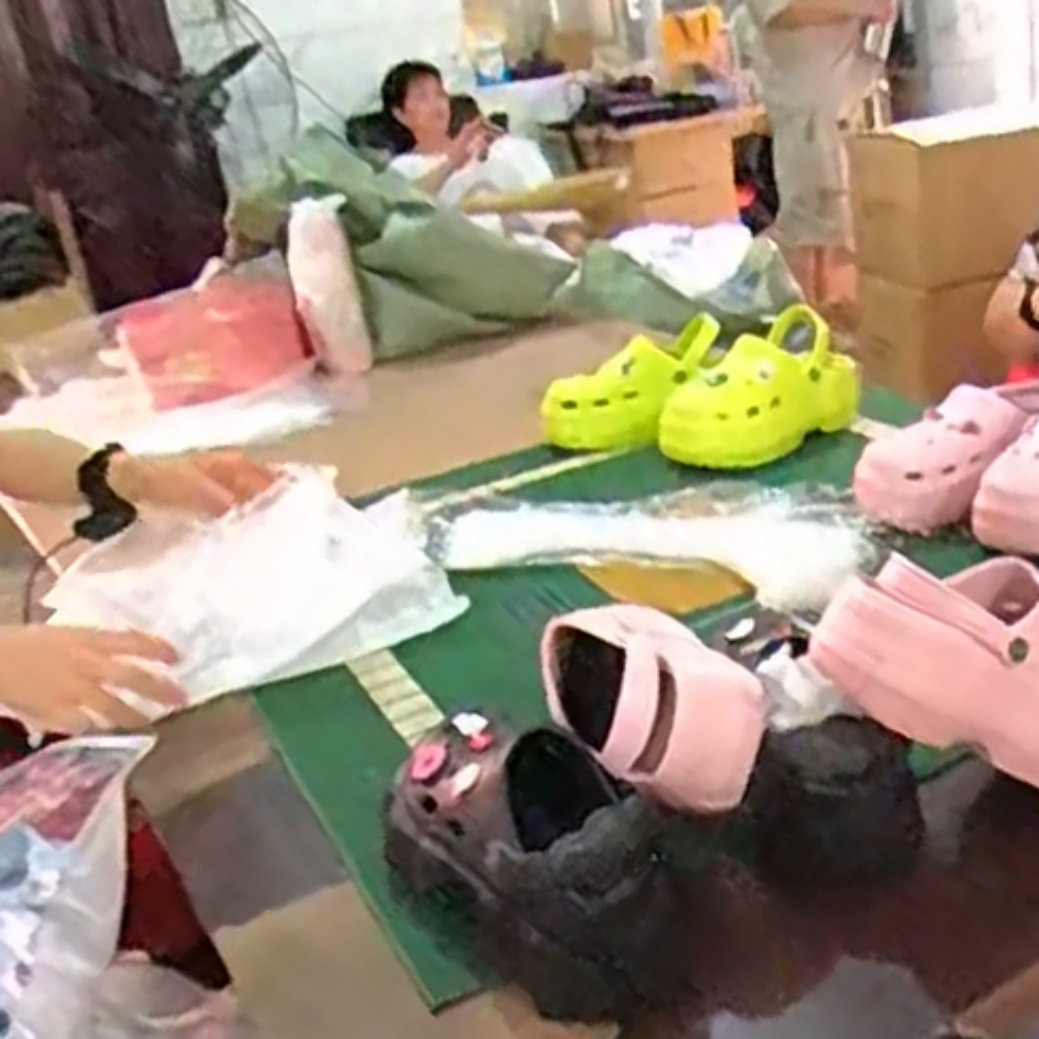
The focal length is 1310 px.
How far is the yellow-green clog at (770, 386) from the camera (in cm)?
153.0
